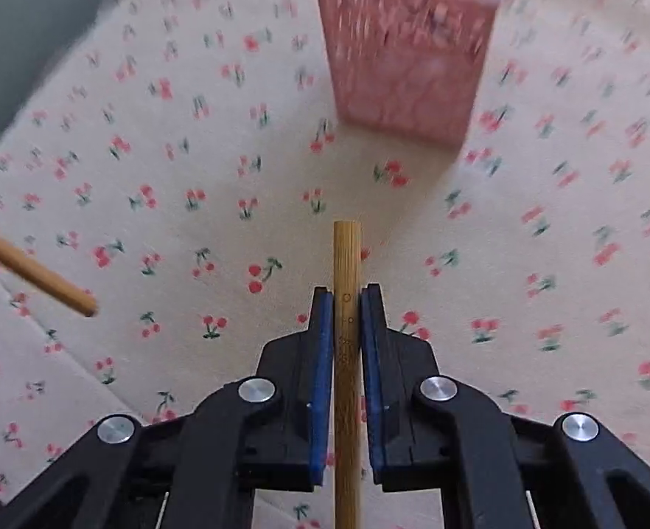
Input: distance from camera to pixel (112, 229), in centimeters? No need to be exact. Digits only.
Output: 23
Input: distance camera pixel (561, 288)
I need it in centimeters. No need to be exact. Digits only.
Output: 19
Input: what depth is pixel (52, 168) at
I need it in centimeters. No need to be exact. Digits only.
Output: 25
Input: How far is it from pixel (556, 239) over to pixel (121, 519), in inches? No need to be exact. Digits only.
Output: 8
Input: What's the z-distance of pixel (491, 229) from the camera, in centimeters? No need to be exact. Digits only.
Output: 20
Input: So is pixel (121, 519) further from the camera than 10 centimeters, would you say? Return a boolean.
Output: false
